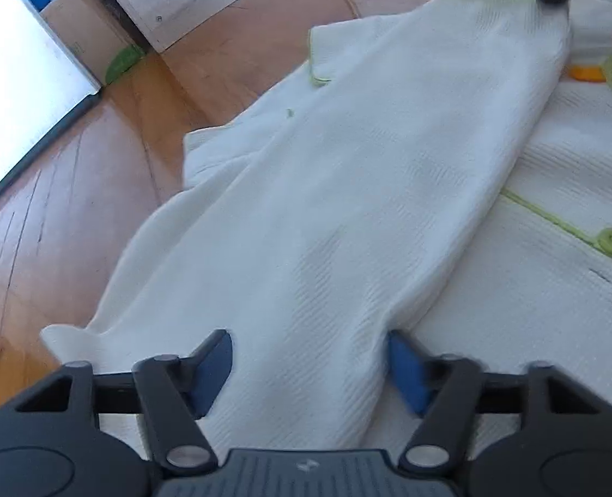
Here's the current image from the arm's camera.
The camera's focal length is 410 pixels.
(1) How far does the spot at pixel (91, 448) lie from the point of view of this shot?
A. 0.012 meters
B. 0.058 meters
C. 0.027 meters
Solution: B.
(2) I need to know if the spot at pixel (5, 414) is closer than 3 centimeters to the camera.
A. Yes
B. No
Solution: B.
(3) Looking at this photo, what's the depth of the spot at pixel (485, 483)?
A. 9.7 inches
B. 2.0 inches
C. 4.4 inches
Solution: B.
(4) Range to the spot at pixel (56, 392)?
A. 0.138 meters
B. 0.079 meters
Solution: B.
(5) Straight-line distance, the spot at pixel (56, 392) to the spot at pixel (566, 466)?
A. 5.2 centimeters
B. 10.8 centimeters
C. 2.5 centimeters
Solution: B.
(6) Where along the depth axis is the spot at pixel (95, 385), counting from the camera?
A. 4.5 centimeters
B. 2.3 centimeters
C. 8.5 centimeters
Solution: C.
